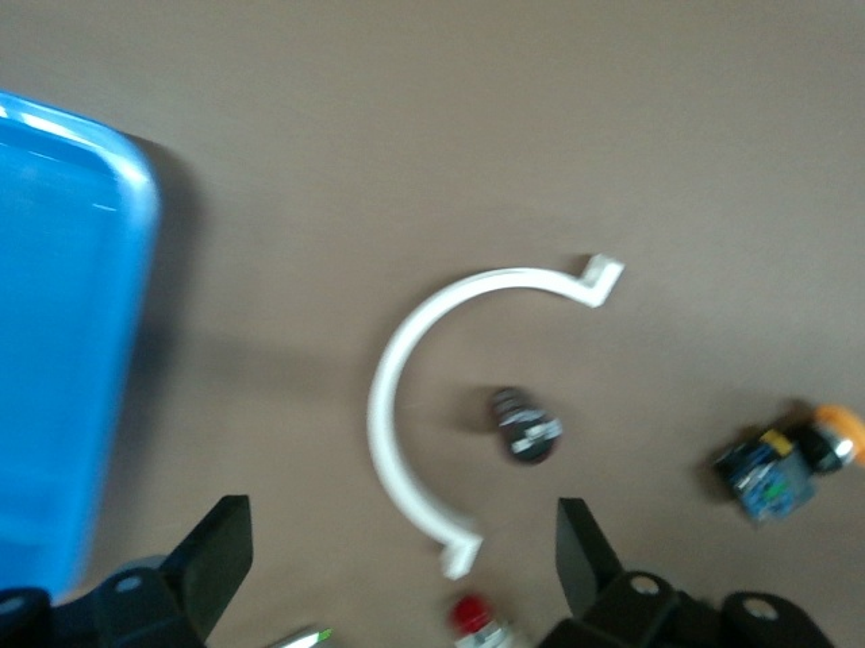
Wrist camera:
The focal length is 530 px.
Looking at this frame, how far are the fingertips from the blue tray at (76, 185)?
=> My estimate: 247 mm.
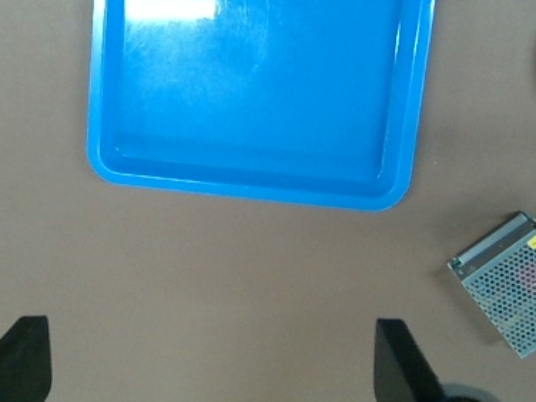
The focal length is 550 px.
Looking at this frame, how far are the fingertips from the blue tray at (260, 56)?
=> My estimate: 440 mm.
